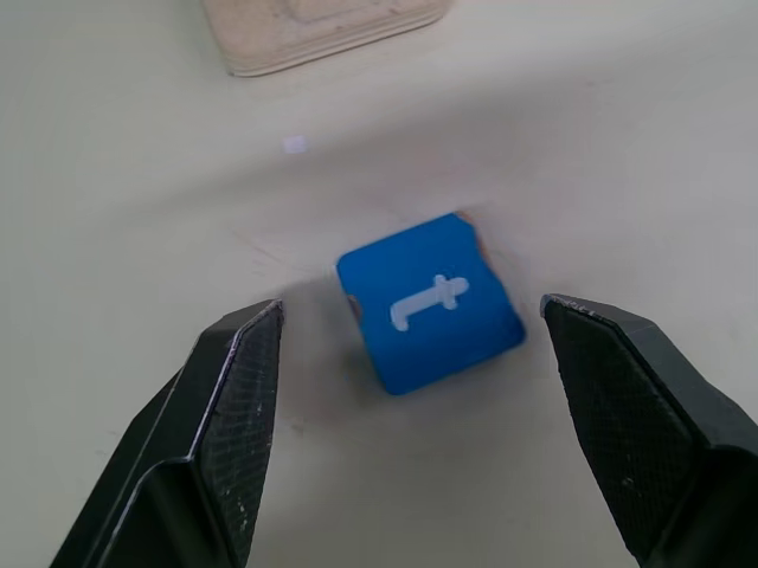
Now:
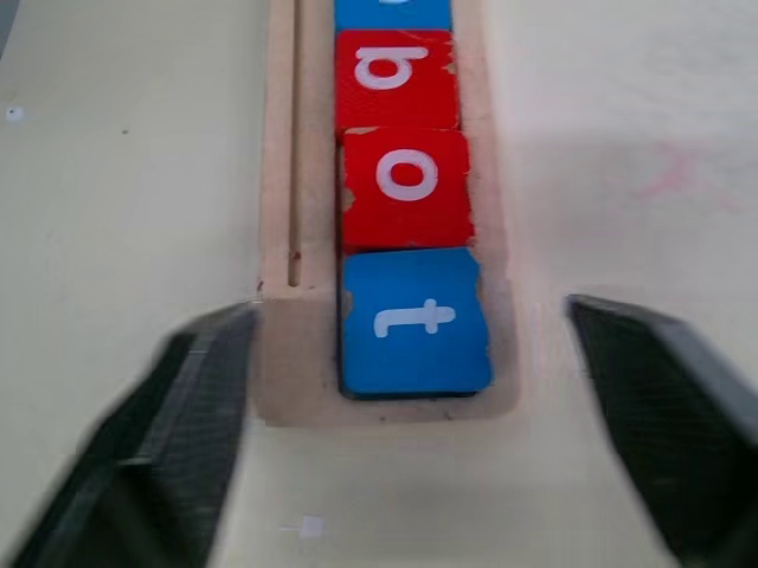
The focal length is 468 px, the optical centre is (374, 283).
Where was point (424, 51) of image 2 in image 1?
out of view
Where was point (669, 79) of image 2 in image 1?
out of view
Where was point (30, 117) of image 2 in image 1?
out of view
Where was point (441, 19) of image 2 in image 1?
out of view
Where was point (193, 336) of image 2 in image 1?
on the gripper
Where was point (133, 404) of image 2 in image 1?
on the gripper
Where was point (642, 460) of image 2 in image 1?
on the gripper
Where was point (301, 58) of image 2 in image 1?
out of view
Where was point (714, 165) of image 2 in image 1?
out of view
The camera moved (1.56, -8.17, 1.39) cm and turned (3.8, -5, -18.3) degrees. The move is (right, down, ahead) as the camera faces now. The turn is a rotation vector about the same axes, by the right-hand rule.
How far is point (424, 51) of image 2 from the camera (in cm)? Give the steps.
Match in image 1: out of view, so can't triangulate
Estimated depth ~ 12.1 cm
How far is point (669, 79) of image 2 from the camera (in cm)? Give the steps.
Match in image 1: out of view, so can't triangulate
Estimated depth ~ 13.6 cm
